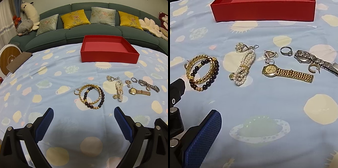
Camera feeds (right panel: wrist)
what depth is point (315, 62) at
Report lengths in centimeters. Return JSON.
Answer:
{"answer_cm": 23.1}
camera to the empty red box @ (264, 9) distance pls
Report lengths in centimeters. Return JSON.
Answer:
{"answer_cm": 30.1}
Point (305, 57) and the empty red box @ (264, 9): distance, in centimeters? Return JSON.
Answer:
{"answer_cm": 14.6}
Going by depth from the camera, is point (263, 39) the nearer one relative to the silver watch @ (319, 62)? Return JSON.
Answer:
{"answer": false}
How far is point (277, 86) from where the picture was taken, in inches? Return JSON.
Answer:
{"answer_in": 8.7}
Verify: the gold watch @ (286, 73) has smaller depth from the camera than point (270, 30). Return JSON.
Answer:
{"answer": true}
